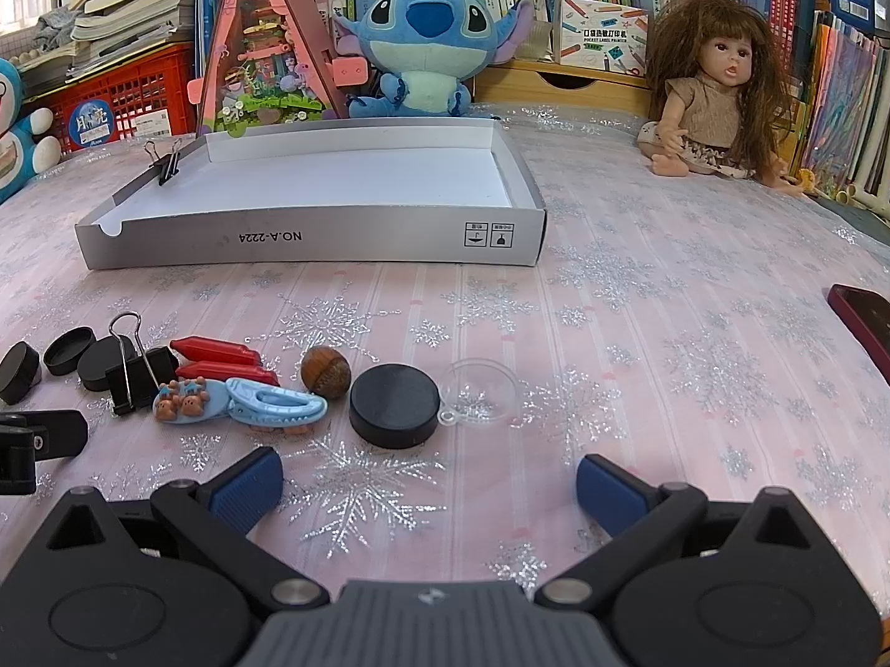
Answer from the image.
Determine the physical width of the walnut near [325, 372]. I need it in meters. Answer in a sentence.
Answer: The width across the walnut near [325, 372] works out to 0.021 meters.
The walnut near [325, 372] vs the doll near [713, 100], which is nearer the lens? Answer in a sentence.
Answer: In the comparison between the walnut near [325, 372] and the doll near [713, 100], the closer to the camera is the walnut.
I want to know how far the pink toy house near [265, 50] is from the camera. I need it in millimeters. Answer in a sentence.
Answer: The camera is separated from the pink toy house near [265, 50] by 417 millimeters.
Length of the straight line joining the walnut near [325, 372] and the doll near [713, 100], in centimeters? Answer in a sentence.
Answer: From the walnut near [325, 372] to the doll near [713, 100] it is 52.4 centimeters.
